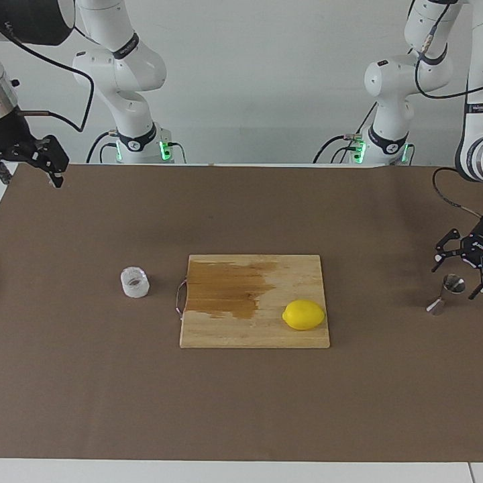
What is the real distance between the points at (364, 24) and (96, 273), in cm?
130.5
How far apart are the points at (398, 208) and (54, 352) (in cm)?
93.5
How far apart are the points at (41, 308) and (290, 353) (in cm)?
58.5
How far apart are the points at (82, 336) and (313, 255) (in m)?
0.575
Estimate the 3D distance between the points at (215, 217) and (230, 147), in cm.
96.7
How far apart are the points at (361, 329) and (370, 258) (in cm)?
20.2
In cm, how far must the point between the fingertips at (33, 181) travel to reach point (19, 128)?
14.0
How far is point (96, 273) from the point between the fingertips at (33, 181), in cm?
34.6
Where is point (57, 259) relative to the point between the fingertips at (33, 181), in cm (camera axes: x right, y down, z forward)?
-10.8, 15.2, 31.4
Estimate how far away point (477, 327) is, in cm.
94.3
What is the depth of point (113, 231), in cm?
109.8
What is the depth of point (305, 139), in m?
1.989
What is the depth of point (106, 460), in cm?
77.7
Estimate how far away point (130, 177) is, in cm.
121.3
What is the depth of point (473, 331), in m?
0.939
